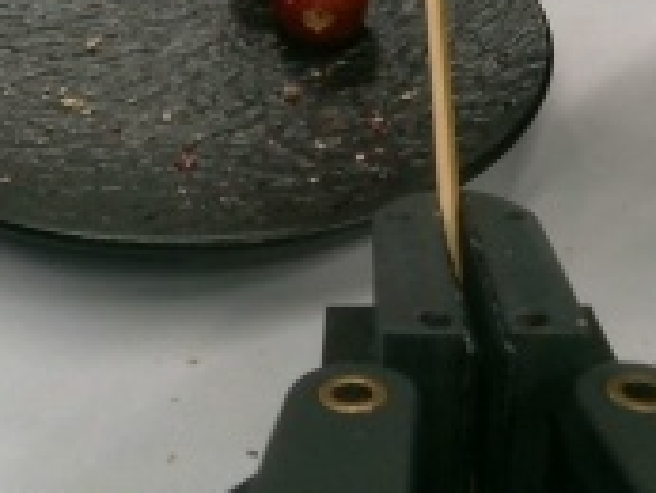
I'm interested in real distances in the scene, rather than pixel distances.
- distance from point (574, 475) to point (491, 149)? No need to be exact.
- about 14 centimeters
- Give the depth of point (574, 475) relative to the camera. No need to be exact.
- about 7 centimeters
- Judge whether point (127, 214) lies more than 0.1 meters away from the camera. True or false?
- true
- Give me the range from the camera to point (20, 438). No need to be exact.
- about 17 centimeters
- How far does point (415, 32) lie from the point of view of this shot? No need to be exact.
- about 26 centimeters
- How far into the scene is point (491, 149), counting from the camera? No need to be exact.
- about 20 centimeters
